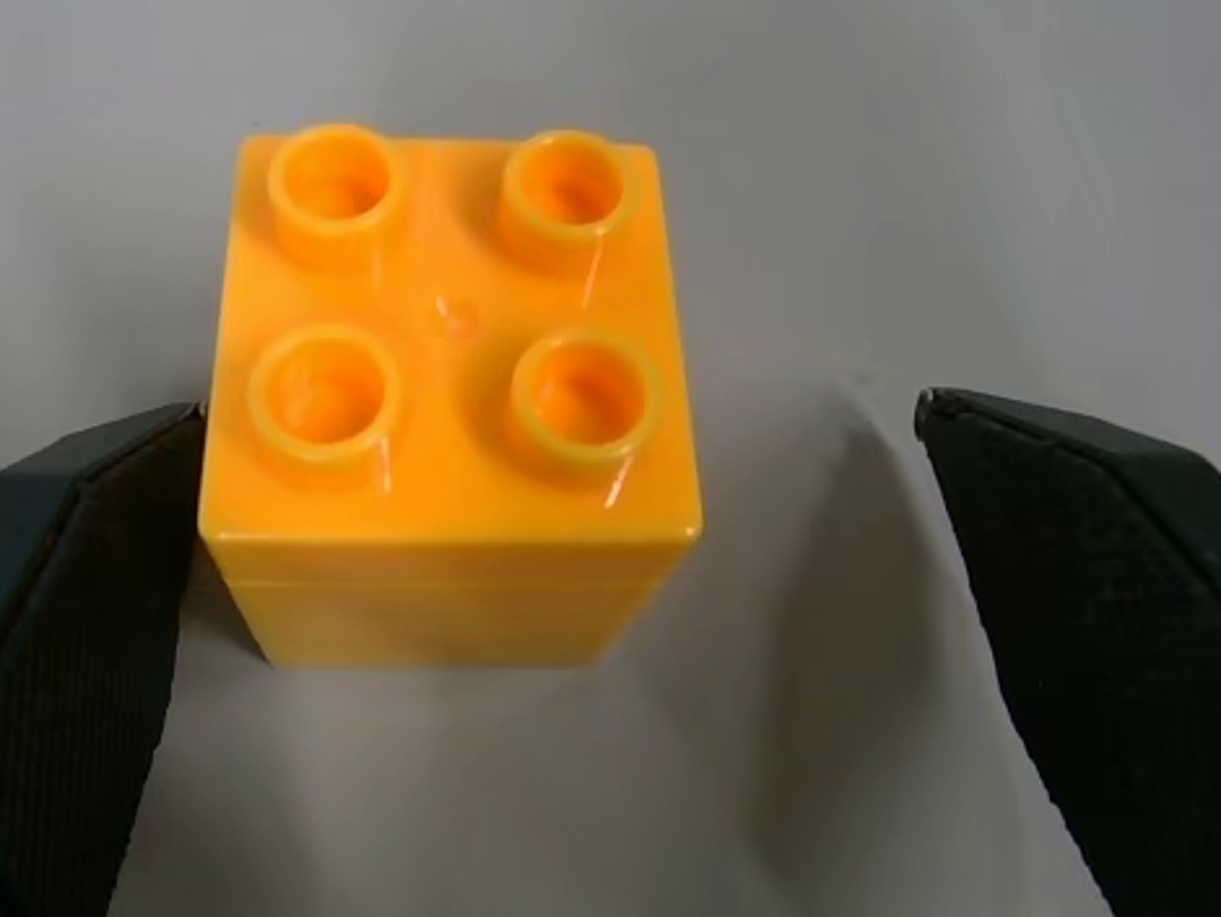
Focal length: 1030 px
Would you say the yellow-orange cube at (x=455, y=393) is wider than 5.2 cm? Write 1 for yes and 0 for no.
0
